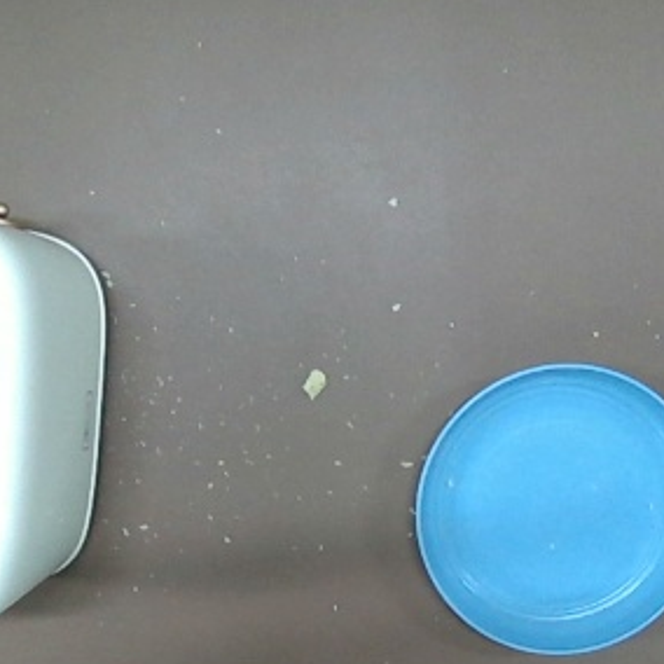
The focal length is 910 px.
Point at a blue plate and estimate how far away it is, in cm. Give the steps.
Position in the image: (562, 499)
Edges: (562, 365), (562, 653)
Size in the image = 653 - 365 = 288 px
True size ≈ 19.5 cm
Distance = focal length * true size / size in the image = 910 * 19.5 / 288 = 61.6 cm
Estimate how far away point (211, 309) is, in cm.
61.0
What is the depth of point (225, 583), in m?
0.631
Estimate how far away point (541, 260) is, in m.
0.608
